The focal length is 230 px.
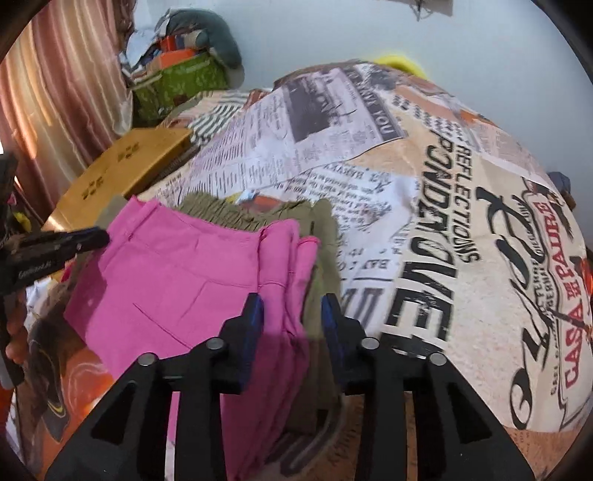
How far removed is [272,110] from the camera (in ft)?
1.082

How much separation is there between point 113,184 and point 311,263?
1.632 ft

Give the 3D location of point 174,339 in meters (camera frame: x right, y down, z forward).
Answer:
(-0.074, 0.061, 0.126)

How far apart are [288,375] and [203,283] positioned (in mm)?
88

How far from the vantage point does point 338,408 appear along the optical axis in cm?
9.0

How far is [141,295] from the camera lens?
149 millimetres

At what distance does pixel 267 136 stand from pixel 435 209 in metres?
0.244

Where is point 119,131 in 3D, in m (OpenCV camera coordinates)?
(-1.065, -0.711, 0.995)

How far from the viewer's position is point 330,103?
0.966ft

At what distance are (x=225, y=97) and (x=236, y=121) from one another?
1.349 ft

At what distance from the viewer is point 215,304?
5.51 inches

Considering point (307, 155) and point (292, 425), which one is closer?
point (292, 425)

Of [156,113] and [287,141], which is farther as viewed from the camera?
[156,113]

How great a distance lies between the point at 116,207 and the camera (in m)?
0.238

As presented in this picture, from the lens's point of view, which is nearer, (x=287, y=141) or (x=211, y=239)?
(x=211, y=239)

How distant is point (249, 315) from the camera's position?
3.77 inches

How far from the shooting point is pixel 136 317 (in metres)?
0.138

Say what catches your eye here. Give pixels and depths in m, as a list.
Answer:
- newspaper-print bedspread (444,185): 0.225 m
